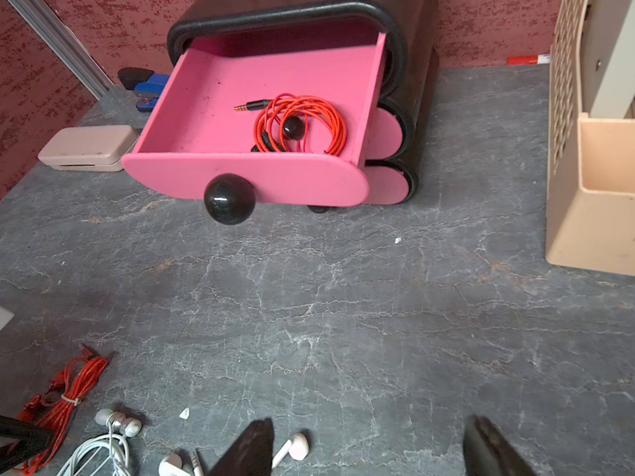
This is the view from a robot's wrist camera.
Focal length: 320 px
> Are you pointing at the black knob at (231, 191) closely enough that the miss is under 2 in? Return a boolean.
False
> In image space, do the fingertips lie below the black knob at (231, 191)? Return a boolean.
True
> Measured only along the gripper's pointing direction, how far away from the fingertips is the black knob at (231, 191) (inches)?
5.1
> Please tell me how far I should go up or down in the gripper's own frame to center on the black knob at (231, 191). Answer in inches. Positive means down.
-1.2
